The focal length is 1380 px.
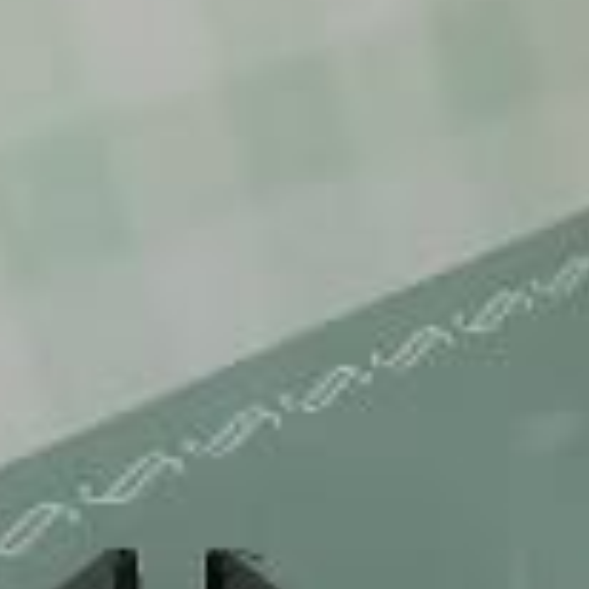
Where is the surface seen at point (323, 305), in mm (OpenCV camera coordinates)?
(9, 4, 417)

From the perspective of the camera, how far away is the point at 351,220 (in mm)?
424

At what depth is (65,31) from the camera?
37.2 centimetres

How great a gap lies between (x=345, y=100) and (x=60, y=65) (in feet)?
0.309

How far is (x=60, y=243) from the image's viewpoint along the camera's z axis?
370 mm

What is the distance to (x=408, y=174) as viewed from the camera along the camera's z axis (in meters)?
0.436

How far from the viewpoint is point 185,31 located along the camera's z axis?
393 mm

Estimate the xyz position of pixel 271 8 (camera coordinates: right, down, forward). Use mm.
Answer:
(-7, -84, 409)

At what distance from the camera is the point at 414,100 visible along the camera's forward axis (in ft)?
1.435

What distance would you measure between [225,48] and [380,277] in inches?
3.35

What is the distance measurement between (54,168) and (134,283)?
0.039 metres

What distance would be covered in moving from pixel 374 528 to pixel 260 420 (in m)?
0.054

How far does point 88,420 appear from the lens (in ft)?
1.223

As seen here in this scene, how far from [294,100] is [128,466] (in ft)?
0.393

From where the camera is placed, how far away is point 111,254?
378 mm

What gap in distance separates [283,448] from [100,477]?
60 mm

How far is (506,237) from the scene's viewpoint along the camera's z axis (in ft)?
1.501

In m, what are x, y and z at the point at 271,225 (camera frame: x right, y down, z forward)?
(-0.007, -0.020, 0.407)
